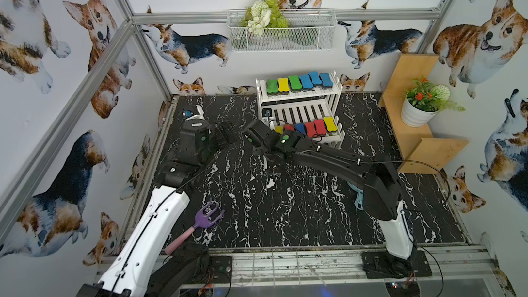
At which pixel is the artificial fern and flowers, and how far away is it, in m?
(262, 15), 0.807 m
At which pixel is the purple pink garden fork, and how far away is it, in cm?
(203, 219), 85.2 cm
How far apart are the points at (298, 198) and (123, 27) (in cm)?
90.1
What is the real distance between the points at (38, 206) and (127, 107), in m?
0.362
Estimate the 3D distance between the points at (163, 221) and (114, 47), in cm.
64.0
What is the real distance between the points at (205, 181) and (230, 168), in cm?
10.5
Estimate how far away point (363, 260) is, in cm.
76.6
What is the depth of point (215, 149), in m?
0.652
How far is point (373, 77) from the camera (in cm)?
122.6
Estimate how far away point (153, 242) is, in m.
0.430
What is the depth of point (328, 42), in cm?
97.5
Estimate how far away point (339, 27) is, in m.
1.004
